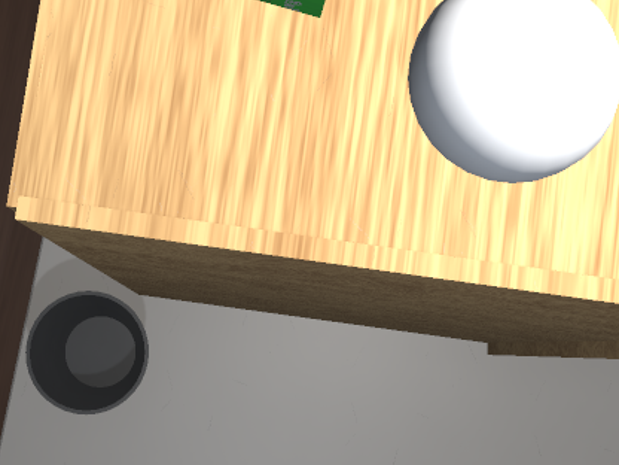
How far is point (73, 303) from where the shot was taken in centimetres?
93.3

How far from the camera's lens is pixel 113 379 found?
3.296 ft

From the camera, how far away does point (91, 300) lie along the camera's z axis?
0.935 meters

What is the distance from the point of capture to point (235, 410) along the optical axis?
101.3 centimetres

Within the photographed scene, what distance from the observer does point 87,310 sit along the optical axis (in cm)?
97.5

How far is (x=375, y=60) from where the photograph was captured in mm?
424

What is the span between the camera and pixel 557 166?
0.379m

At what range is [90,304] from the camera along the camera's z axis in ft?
3.126
